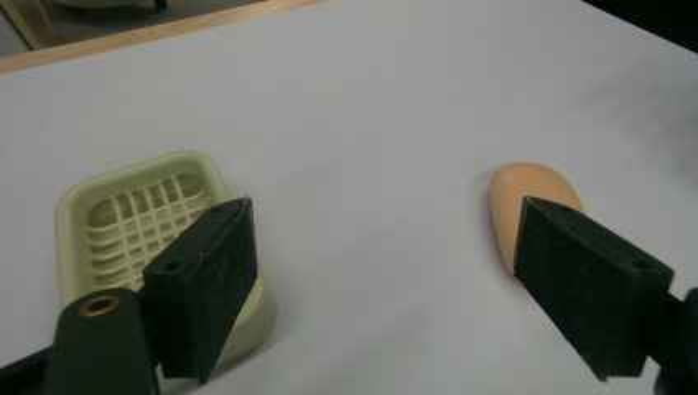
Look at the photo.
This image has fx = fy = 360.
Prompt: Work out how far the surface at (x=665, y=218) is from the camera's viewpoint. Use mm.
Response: 245 mm, roughly.

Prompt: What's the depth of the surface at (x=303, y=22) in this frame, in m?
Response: 0.387 m or so.

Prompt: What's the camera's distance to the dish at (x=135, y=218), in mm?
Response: It's roughly 209 mm from the lens.

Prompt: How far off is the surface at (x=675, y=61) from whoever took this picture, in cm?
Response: 37.3 cm from the camera.

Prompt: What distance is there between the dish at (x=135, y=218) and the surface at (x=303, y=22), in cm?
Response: About 28.1 cm apart.

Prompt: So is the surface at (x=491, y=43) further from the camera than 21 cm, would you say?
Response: yes

